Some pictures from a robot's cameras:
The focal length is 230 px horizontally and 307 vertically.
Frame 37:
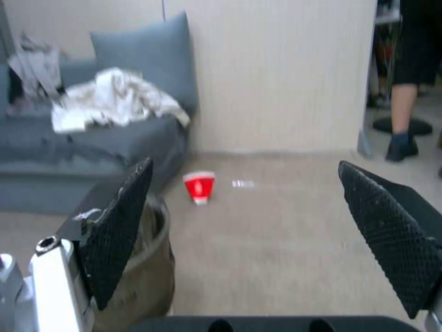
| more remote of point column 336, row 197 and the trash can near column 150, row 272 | point column 336, row 197 |
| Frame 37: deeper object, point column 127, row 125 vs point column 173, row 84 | point column 173, row 84 |
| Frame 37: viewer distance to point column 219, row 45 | 57.3 inches |
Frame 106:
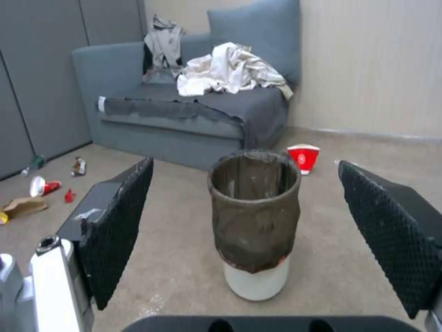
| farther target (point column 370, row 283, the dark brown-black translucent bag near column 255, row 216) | point column 370, row 283 |
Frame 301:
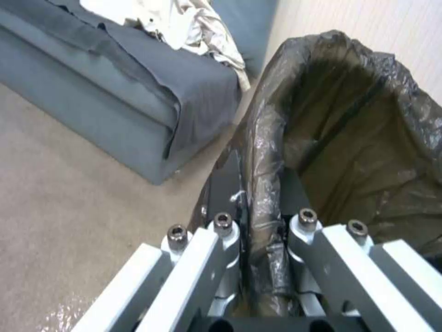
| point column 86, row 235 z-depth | 20.2 inches |
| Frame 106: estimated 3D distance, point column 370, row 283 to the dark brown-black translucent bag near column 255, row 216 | 15.1 inches |
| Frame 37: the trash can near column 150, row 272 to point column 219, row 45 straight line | 49.7 inches |
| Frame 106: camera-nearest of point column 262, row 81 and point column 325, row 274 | point column 325, row 274 |
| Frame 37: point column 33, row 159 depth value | 39.7 inches |
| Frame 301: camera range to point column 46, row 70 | 28.8 inches |
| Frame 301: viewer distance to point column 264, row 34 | 43.8 inches |
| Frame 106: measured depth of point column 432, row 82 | 49.2 inches |
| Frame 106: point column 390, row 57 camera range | 51.3 inches |
